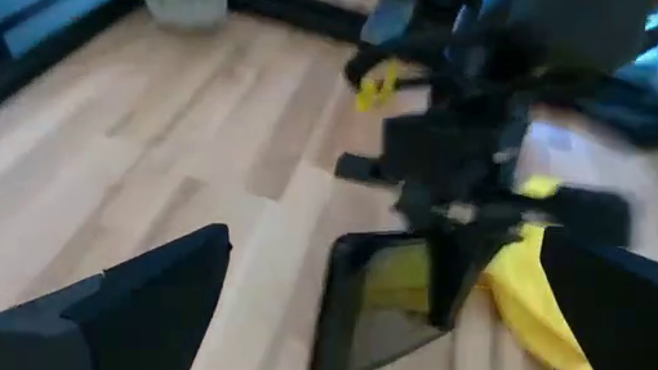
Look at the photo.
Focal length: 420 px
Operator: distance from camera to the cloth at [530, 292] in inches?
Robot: 12.6 inches, roughly.
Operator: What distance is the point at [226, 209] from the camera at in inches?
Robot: About 14.7 inches.
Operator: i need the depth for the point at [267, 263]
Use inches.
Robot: About 13.6 inches.
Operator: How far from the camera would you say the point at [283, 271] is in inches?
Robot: 13.5 inches.
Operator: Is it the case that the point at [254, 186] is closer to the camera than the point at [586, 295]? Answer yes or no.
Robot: No.
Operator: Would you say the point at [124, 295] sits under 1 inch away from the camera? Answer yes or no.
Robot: No.
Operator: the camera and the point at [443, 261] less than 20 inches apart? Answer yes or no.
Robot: Yes.
